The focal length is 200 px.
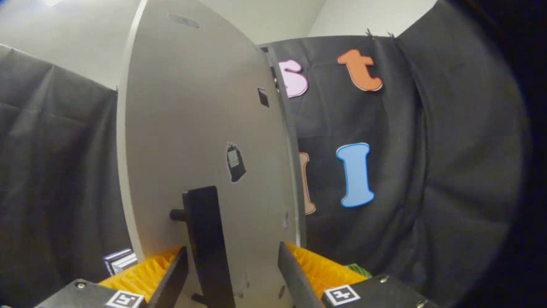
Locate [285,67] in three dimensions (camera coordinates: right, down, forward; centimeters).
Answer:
(7.5, -46.9, 88.5)

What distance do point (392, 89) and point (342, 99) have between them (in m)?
0.266

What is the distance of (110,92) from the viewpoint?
81.8 centimetres

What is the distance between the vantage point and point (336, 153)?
841 millimetres

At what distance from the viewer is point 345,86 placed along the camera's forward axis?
822 millimetres

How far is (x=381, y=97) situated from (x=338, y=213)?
62.0 cm

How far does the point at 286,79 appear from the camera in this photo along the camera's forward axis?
88.4cm

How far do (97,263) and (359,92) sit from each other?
1.506 m

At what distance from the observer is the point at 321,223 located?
85.8cm

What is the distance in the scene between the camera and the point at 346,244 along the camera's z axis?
0.825 m

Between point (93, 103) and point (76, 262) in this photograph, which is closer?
point (76, 262)

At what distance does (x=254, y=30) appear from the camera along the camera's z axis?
1752mm

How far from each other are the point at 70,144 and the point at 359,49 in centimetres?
144.8

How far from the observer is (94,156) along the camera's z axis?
687mm

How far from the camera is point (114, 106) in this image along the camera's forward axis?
2.777 ft

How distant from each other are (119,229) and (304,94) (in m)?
1.169

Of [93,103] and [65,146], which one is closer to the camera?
[65,146]

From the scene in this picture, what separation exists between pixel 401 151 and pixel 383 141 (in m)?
0.099

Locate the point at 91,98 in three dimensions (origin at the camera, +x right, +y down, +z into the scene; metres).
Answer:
(-0.907, -0.366, 0.689)

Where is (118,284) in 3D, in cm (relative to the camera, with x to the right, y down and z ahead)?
(-7.7, 7.9, 5.9)
